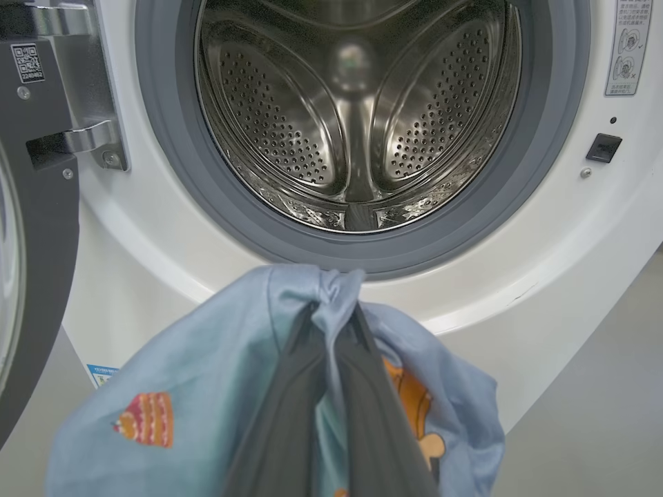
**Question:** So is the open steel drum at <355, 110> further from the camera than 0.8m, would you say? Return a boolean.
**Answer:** False

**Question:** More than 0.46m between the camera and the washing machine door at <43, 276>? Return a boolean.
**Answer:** False

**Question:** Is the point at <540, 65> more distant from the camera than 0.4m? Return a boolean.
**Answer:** False

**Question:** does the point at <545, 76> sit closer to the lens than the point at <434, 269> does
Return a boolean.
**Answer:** True

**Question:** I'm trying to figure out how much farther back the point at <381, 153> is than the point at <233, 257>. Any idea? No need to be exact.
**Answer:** 0.26m.

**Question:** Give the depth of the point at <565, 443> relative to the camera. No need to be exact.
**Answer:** 0.51m.

